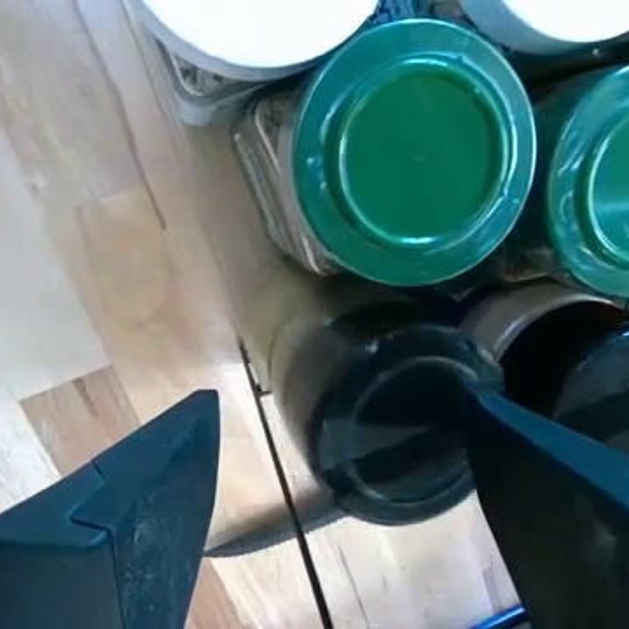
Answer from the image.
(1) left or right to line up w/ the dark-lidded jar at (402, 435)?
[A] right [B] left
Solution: [A]
